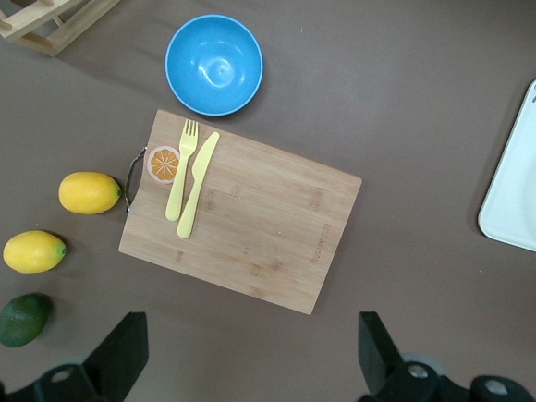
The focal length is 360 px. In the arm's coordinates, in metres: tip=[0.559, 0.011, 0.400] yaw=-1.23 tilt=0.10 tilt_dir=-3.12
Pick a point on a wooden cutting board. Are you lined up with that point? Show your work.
Wooden cutting board: at (274, 208)
Going straight down, the gripper lands at: (277, 178)
Gap right in the picture ≈ -0.006 m
Gap up in the picture ≈ -0.046 m
Picture right, in the arm's axes = (cos(yaw), sin(yaw)) = (cos(-1.23), sin(-1.23)) = (0.334, -0.942)
Picture up, in the arm's axes = (-sin(yaw), cos(yaw)) = (0.942, 0.334)
Move = gap right * picture right + gap up * picture up = -0.006 * (0.334, -0.942) + (-0.046) * (0.942, 0.334) = (-0.045, -0.010) m
New position = tip + move = (0.559, 0.011) + (-0.045, -0.010) = (0.514, 0.001) m
Distance to move = sqrt((-0.045)^2 + (-0.010)^2) = 0.046 m
Lined up (within 0.02 m)? 0.046 >= 0.02, so no
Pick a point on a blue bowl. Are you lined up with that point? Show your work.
Blue bowl: at (214, 60)
Going straight down, the gripper lands at: (277, 178)
Gap right in the picture ≈ -0.090 m
Gap up in the picture ≈ 0.176 m
Picture right, in the arm's axes = (cos(yaw), sin(yaw)) = (cos(-1.23), sin(-1.23)) = (0.334, -0.942)
Picture up, in the arm's axes = (-sin(yaw), cos(yaw)) = (0.942, 0.334)
Move = gap right * picture right + gap up * picture up = -0.090 * (0.334, -0.942) + 0.176 * (0.942, 0.334) = (0.136, 0.144) m
New position = tip + move = (0.559, 0.011) + (0.136, 0.144) = (0.695, 0.155) m
Distance to move = sqrt(0.136^2 + 0.144^2) = 0.198 m
Lined up (within 0.02 m)? 0.198 >= 0.02, so no
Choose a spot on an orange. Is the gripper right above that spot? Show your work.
Orange: at (161, 164)
Going straight down, the gripper lands at: (277, 178)
Gap right in the picture ≈ -0.179 m
Gap up in the picture ≈ 0.025 m
Picture right, in the arm's axes = (cos(yaw), sin(yaw)) = (cos(-1.23), sin(-1.23)) = (0.334, -0.942)
Picture up, in the arm's axes = (-sin(yaw), cos(yaw)) = (0.942, 0.334)
Move = gap right * picture right + gap up * picture up = -0.179 * (0.334, -0.942) + 0.025 * (0.942, 0.334) = (-0.036, 0.177) m
New position = tip + move = (0.559, 0.011) + (-0.036, 0.177) = (0.523, 0.188) m
Distance to move = sqrt((-0.036)^2 + 0.177^2) = 0.181 m
Lined up (within 0.02 m)? 0.181 >= 0.02, so no
